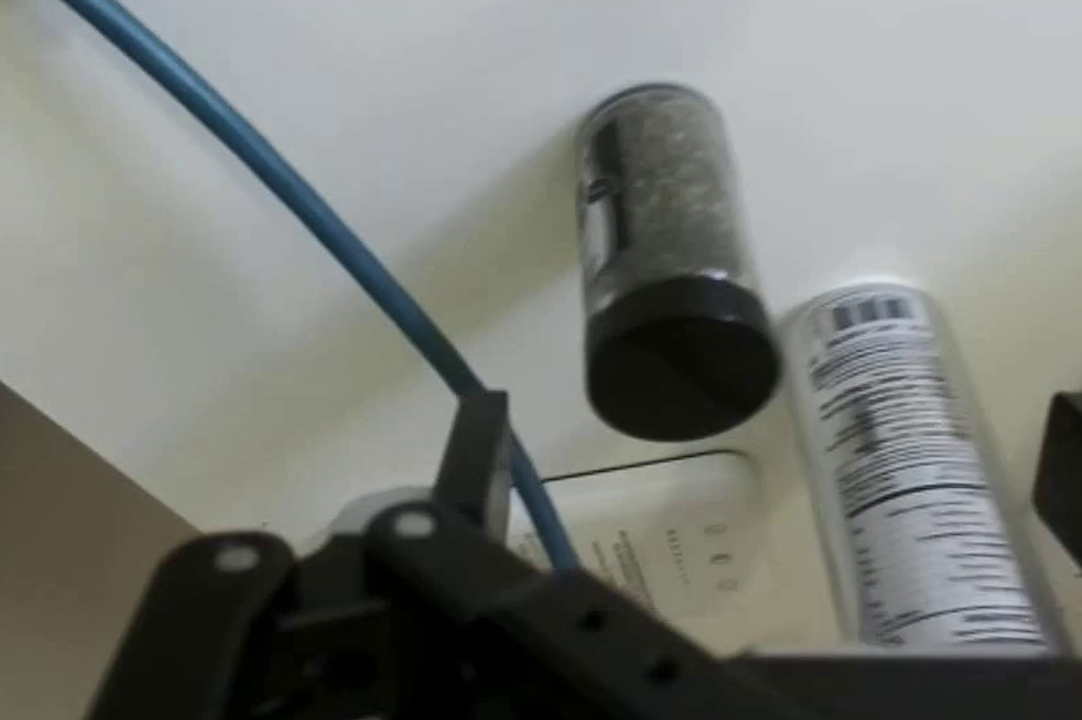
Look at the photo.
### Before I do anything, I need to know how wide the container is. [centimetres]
The container is approximately 3.8 cm in width.

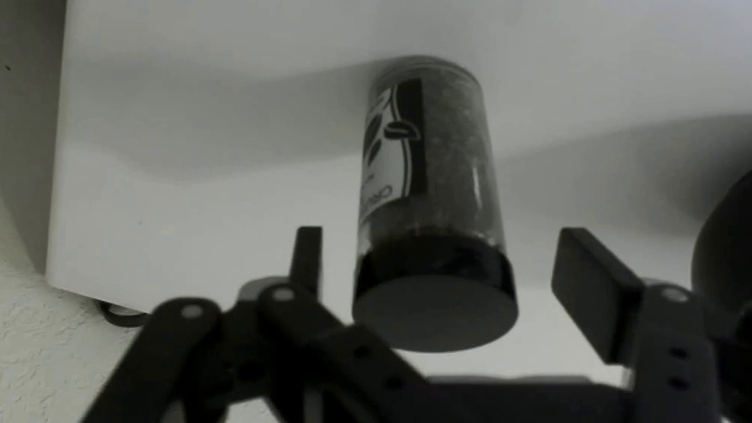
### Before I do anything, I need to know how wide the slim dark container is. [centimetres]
The slim dark container is approximately 4.1 cm in width.

